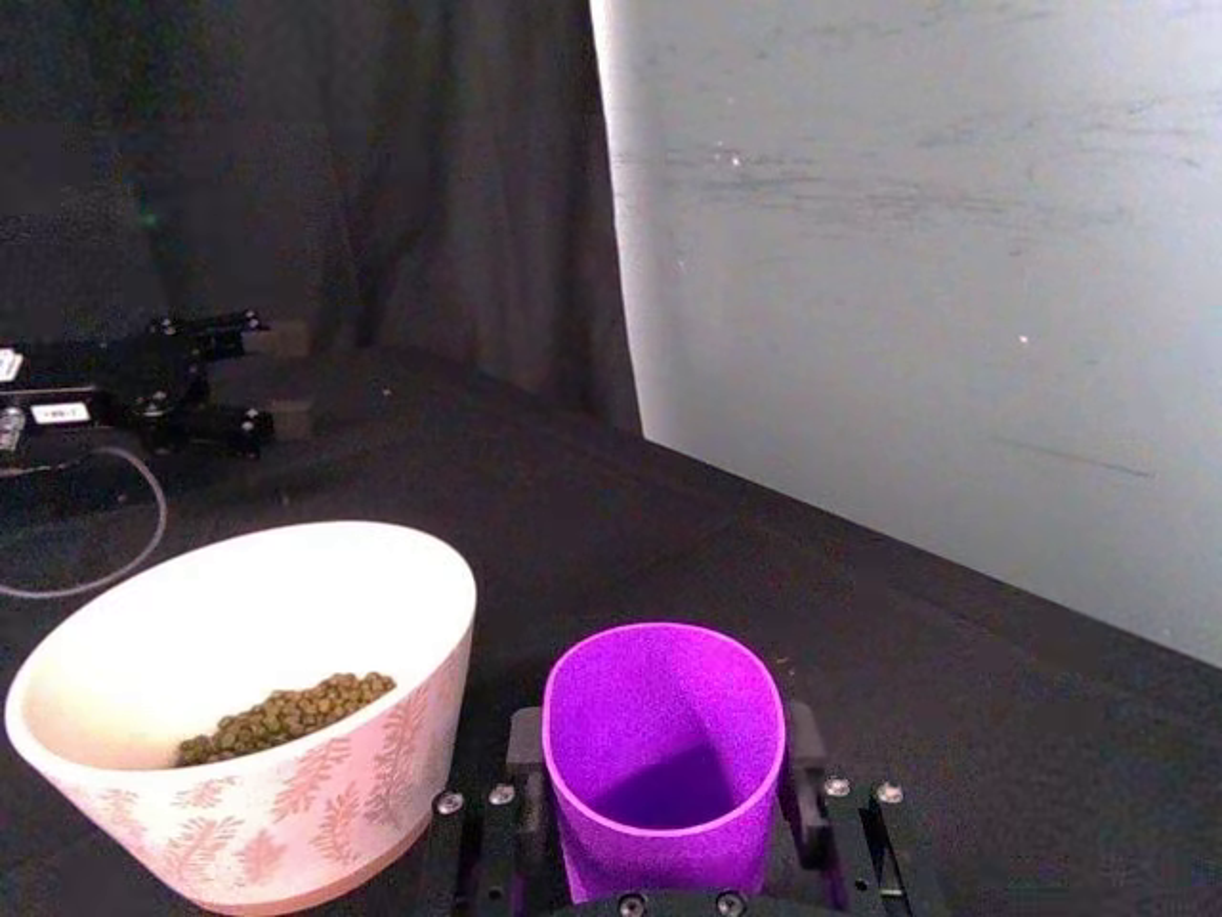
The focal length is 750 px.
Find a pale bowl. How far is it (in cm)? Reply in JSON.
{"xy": [249, 633], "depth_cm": 29.0}
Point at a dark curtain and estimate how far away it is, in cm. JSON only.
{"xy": [380, 174], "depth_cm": 83.6}
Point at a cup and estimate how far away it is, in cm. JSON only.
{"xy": [663, 734], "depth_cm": 17.2}
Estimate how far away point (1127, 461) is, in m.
0.57
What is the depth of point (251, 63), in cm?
73.3
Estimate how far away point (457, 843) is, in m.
0.13
